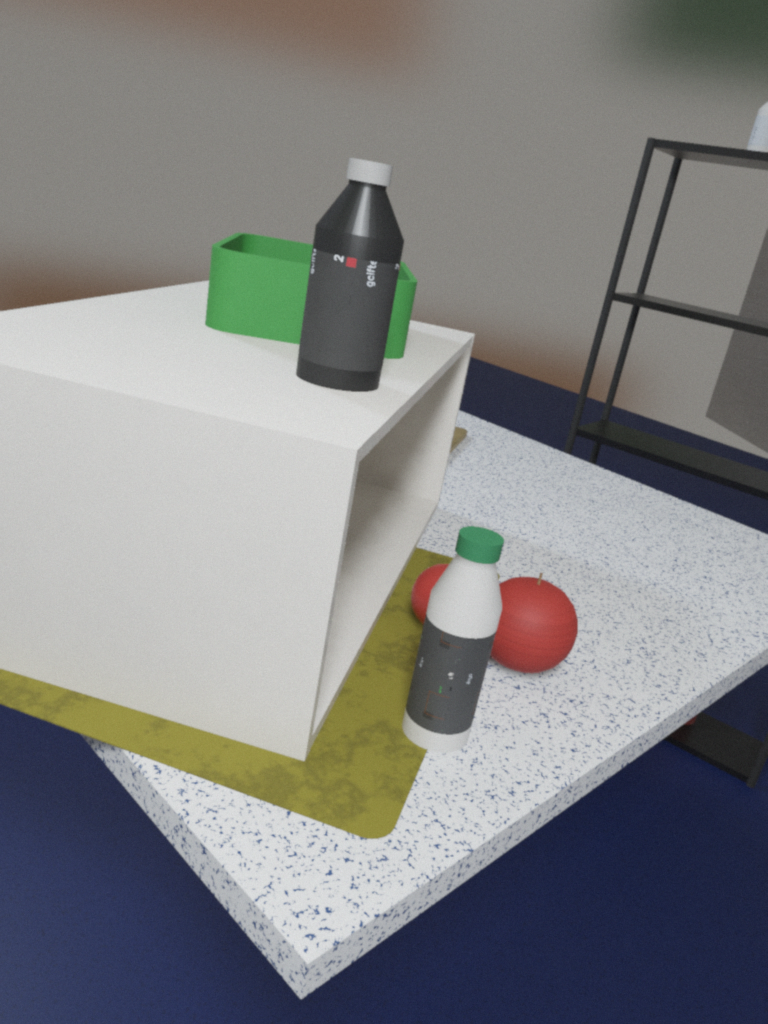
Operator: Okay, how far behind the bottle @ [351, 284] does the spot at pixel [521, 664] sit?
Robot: That's about 108 millimetres.
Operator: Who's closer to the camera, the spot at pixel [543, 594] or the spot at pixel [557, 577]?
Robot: The spot at pixel [543, 594] is in front.
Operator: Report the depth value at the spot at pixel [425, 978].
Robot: 1213 millimetres from the camera.
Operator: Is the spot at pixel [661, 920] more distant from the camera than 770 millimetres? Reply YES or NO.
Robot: YES
